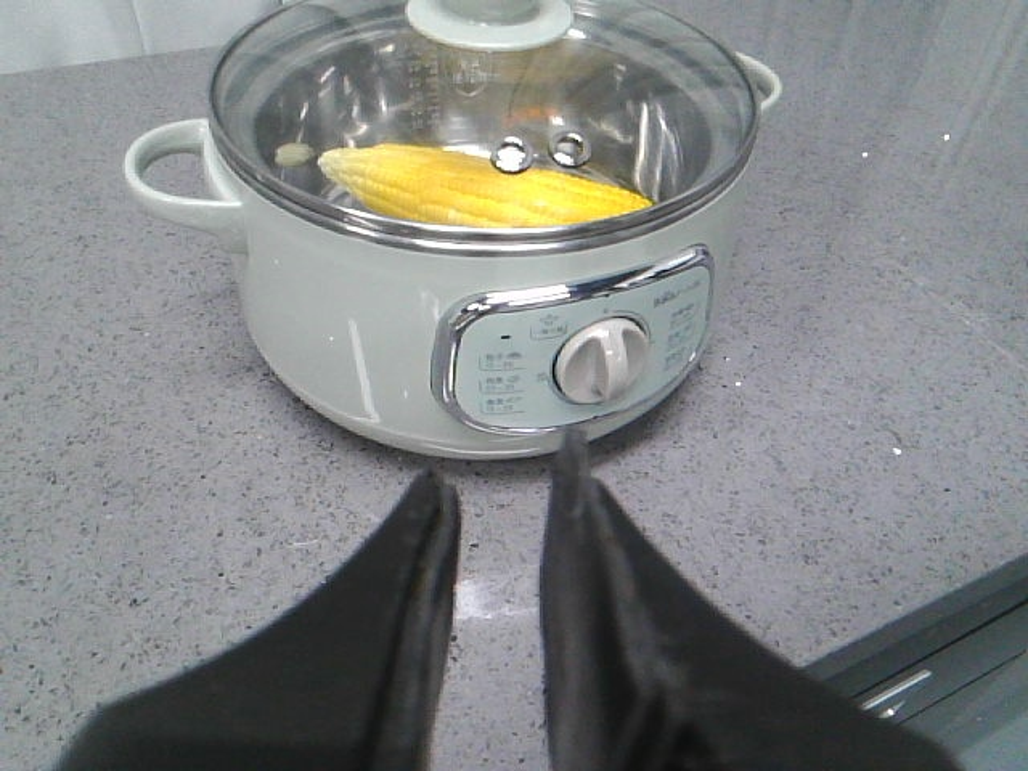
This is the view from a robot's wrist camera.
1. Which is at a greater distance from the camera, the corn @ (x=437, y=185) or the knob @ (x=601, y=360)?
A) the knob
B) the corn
B)
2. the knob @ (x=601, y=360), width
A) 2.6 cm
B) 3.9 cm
B)
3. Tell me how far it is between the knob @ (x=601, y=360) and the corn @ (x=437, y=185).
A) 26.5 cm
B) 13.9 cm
B)
